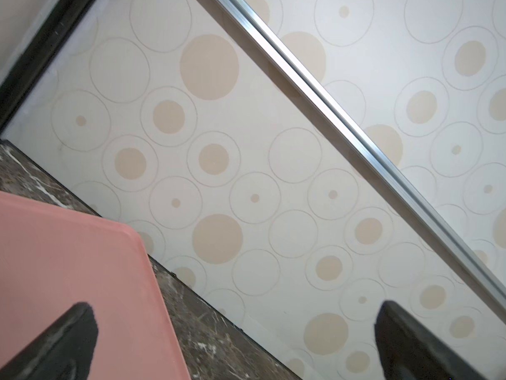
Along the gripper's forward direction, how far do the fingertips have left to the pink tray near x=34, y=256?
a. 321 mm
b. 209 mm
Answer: b
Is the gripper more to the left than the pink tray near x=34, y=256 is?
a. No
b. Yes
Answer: a
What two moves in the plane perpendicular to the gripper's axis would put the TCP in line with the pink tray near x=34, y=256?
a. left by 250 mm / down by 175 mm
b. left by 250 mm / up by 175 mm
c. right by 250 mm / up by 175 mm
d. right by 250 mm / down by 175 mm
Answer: a
